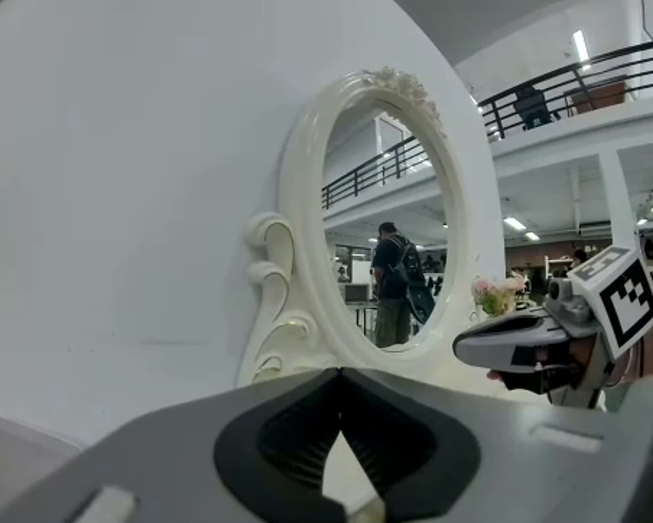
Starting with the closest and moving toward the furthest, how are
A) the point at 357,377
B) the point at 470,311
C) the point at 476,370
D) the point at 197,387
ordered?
the point at 357,377, the point at 197,387, the point at 476,370, the point at 470,311

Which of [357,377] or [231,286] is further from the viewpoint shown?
[231,286]

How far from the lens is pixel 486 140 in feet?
2.90

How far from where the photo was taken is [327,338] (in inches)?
11.88

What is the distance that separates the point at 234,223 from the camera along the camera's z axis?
11.51 inches

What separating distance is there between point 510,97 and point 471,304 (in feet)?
12.61

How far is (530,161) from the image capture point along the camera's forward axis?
1.89m

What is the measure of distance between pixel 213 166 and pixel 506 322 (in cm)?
41.7

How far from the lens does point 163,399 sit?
22.3cm

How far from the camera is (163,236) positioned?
0.25 m

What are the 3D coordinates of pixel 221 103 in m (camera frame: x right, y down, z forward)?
(-0.166, -0.246, 0.283)

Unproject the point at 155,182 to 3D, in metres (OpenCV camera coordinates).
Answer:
(-0.225, -0.103, 0.240)

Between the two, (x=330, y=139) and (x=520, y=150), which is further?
(x=520, y=150)

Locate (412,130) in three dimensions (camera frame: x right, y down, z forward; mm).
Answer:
(231, -361, 521)

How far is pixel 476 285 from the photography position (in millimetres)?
561

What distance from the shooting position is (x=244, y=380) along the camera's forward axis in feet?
0.83

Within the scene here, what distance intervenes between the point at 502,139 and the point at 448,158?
9.383 ft

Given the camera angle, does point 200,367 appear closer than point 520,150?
Yes

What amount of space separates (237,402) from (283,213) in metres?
0.25

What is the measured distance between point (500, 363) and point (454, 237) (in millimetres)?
497

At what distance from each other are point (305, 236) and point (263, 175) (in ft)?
0.40

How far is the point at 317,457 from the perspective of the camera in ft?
0.27

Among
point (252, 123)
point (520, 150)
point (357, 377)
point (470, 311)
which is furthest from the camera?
point (520, 150)
